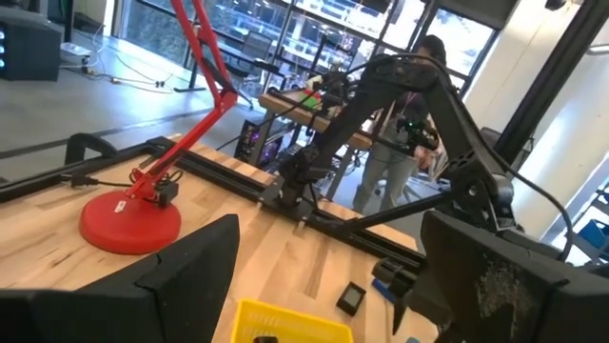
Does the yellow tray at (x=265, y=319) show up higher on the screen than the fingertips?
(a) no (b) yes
a
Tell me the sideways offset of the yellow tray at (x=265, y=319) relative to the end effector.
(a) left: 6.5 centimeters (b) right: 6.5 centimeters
a
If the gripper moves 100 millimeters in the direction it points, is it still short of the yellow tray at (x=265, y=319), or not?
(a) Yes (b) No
a
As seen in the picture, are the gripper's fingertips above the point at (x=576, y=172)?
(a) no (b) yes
a
